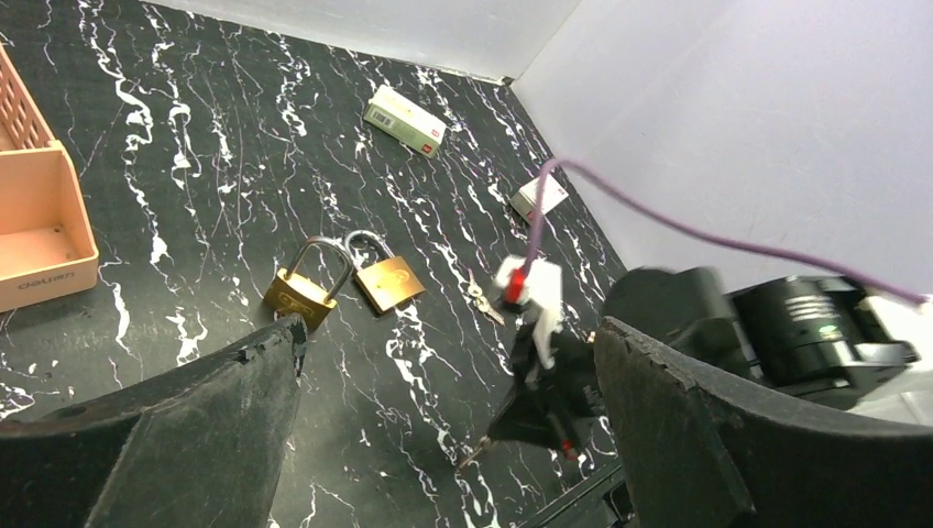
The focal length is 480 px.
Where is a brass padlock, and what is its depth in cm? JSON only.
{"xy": [390, 285], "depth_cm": 51.5}
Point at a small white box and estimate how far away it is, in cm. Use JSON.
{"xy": [399, 118], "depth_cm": 66.8}
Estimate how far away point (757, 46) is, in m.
0.70
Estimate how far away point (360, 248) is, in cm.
54.1
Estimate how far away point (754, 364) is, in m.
0.29
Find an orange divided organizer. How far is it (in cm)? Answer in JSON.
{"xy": [46, 239], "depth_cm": 36.3}
